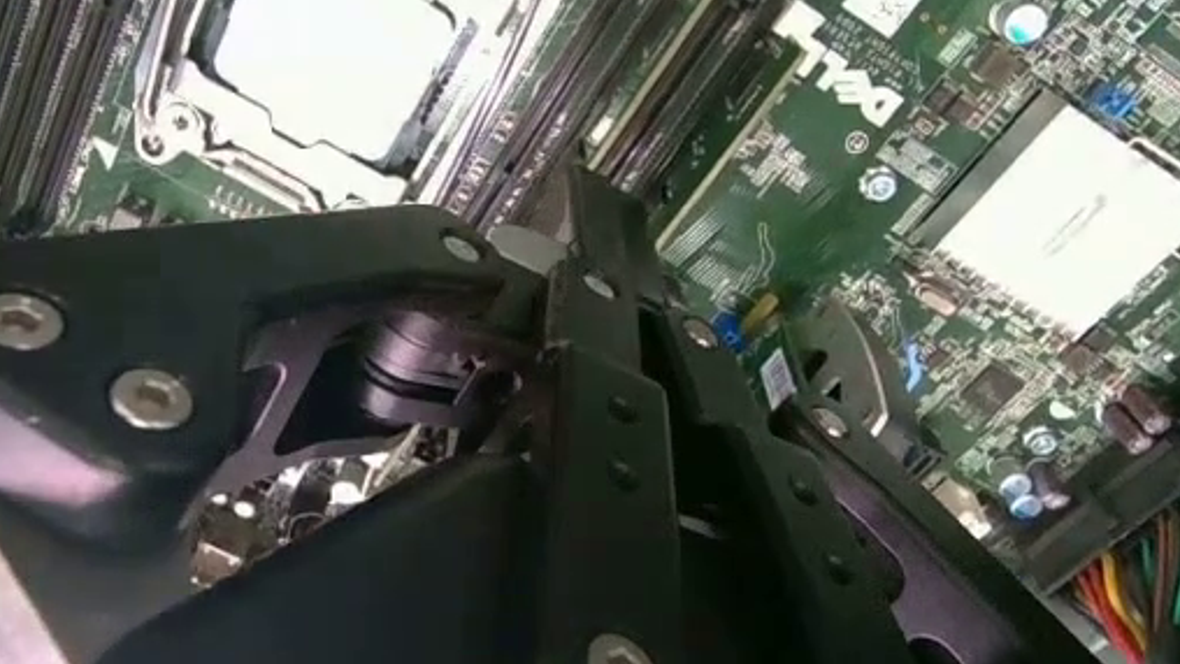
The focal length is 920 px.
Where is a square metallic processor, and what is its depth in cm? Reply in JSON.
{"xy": [1067, 214], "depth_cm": 19.9}
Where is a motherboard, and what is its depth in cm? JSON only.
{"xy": [900, 1], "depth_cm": 19.1}
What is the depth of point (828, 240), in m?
0.22
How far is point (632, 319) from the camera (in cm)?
12.5
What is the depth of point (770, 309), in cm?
21.5
